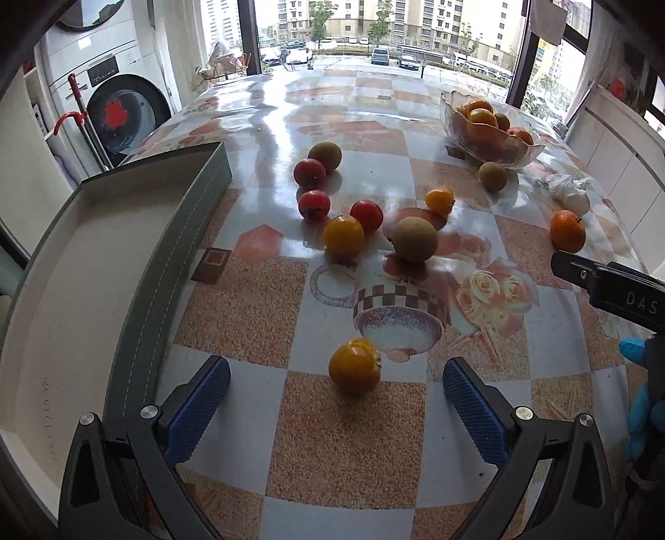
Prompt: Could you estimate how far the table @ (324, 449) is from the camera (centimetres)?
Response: About 9 cm.

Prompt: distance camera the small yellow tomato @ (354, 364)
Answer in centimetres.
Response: About 9 cm.

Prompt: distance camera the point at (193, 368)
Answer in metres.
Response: About 0.11 m.

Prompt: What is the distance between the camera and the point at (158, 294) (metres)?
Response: About 0.11 m.

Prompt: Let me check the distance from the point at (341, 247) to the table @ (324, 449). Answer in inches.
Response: About 4 in.

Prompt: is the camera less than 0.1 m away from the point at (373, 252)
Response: No.

